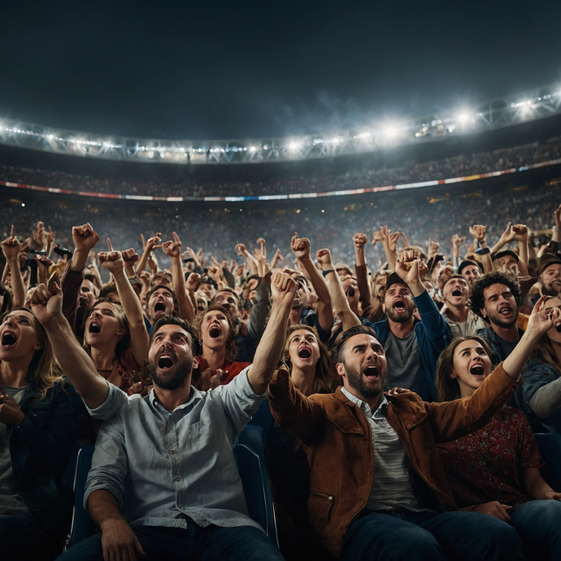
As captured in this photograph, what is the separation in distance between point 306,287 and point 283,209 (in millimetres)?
20488

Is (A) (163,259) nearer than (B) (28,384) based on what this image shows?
No

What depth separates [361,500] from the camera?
2314mm

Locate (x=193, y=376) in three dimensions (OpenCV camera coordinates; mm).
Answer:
(-626, 690, 3164)

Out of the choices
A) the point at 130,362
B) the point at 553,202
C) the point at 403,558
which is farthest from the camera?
the point at 553,202

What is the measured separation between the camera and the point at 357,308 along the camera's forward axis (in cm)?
526

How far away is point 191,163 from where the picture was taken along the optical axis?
24.3 meters

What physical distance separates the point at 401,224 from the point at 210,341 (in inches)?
818

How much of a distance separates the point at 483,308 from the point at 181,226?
73.5ft

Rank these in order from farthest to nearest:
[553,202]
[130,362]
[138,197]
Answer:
[138,197] > [553,202] > [130,362]

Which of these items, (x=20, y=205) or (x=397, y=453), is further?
(x=20, y=205)

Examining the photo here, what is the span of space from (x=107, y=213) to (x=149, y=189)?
2652 millimetres

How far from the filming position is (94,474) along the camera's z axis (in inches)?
84.0

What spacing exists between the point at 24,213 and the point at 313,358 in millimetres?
22576

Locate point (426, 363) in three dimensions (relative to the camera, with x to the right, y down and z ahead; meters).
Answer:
(1.18, 0.67, 3.58)

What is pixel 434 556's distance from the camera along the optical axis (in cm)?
198

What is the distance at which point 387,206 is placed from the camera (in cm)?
2370

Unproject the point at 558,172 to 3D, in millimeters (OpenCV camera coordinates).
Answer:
(12413, -4802, 19703)

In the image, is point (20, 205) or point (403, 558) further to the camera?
point (20, 205)

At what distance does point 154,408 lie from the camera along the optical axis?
246 centimetres

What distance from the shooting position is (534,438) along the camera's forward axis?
2.71m

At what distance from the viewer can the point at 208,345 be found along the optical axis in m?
3.61

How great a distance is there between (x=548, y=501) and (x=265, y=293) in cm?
256
